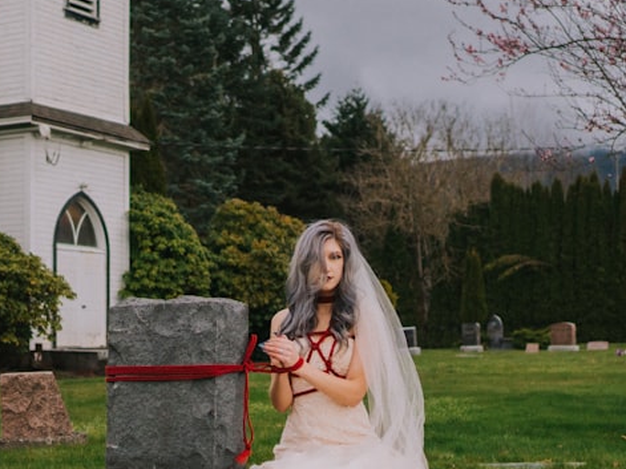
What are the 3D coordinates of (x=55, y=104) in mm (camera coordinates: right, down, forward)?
(-5354, -2699, 25085)

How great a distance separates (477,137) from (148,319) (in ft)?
160

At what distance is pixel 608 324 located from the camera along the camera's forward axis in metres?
40.7

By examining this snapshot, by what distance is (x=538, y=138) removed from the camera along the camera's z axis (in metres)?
62.4

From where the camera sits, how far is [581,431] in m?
11.7

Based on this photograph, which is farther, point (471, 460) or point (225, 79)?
point (225, 79)

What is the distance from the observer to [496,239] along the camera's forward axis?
42.7m

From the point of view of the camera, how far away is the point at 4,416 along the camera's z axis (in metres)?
11.0

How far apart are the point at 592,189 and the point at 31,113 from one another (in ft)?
76.3

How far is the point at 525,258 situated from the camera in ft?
137

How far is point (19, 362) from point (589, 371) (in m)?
10.9

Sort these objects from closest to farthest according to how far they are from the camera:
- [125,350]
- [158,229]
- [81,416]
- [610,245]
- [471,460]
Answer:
[125,350], [471,460], [81,416], [158,229], [610,245]

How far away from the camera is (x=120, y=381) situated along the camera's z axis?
20.6 feet

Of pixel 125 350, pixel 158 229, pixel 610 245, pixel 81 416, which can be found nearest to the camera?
pixel 125 350

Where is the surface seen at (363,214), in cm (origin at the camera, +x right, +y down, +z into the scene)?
(199, -78, 4758)

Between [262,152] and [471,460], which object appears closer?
[471,460]

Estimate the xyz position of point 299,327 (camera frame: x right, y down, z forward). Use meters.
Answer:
(-0.07, 0.52, 6.74)

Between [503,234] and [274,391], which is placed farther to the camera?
[503,234]

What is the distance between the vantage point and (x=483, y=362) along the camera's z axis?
2776cm

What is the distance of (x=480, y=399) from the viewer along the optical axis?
15711 mm

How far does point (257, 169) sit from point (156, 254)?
19.8m

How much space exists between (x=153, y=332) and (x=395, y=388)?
1474 millimetres

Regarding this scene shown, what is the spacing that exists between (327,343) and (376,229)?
131 ft
